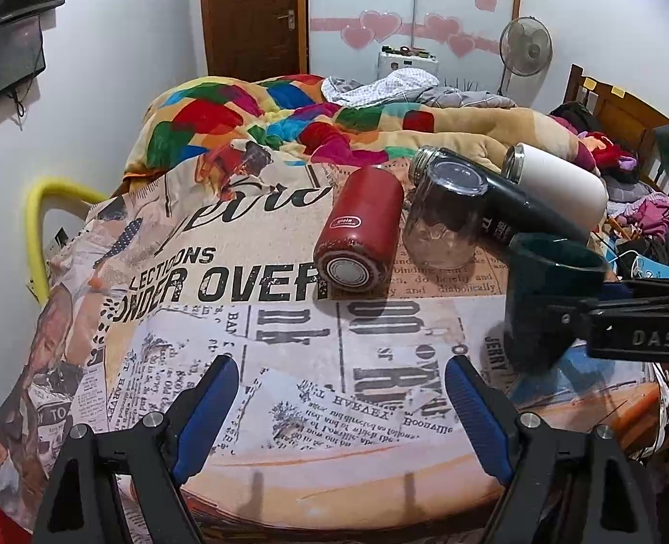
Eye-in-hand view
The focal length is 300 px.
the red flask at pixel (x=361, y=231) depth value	0.205 m
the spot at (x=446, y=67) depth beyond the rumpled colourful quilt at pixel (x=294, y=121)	0.900 m
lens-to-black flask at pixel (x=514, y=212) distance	0.238 m
